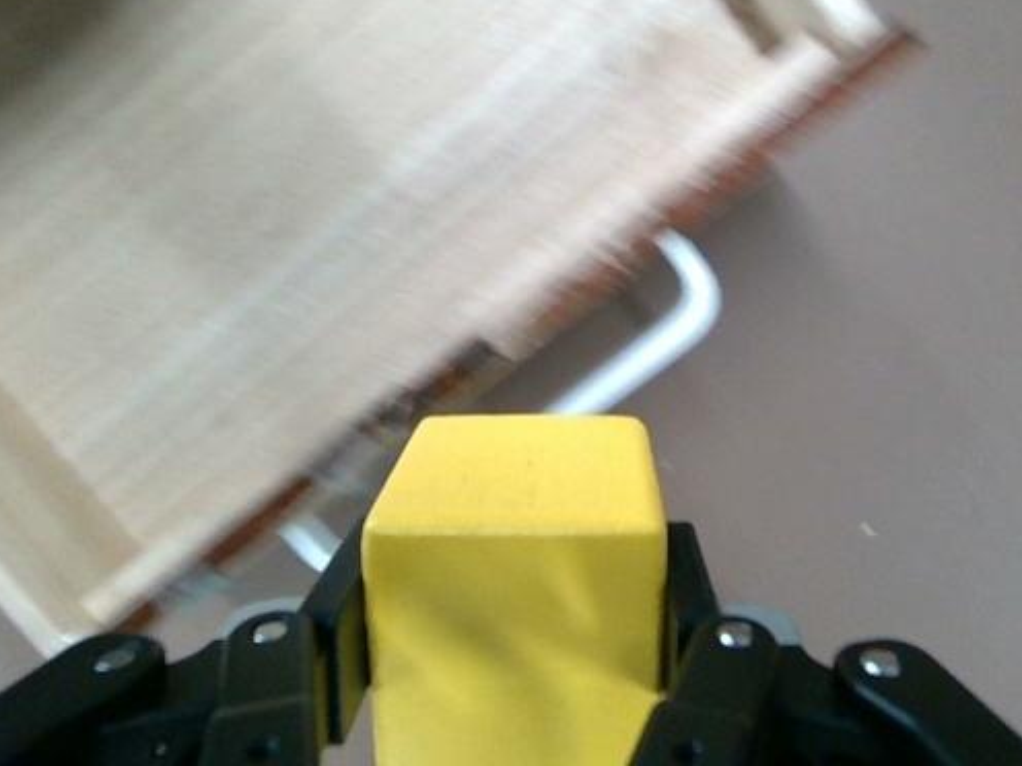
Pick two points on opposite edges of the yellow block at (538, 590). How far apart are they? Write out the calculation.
True size: about 4.8 cm
Endpoints: (367, 590), (662, 590)
Apparent size = 662 - 367 = 295 px
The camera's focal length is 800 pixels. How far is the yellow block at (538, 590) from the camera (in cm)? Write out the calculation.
Distance from the camera = focal length * true size / apparent size = 800 * 4.8 / 295 = 13.0 cm
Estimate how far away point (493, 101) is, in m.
0.280
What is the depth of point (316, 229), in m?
0.287
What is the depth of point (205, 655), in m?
0.116
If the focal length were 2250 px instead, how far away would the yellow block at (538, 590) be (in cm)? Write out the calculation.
Distance from the camera = focal length * true size / apparent size = 2250 * 4.8 / 295 = 36.6 cm
